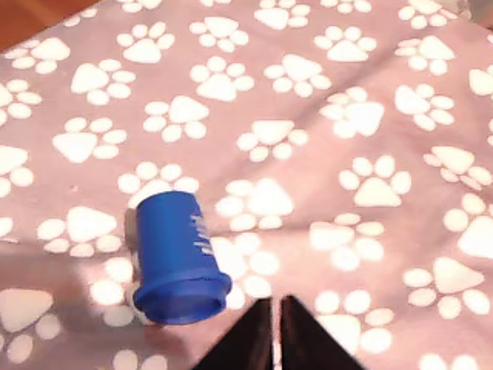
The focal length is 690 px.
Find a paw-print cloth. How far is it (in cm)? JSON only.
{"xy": [487, 188], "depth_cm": 32.0}
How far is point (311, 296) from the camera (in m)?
0.275
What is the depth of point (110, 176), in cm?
31.5
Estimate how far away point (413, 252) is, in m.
0.292
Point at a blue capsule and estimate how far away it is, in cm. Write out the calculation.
Position in the image: (176, 255)
Opposite edges: (172, 192), (185, 324)
Size in the image = √((185 - 172)² + (324 - 192)²) = 133 px
Real size ≈ 4.9 cm
Distance = focal length · real size / size in the image = 690 · 4.9 / 133 = 25.4 cm
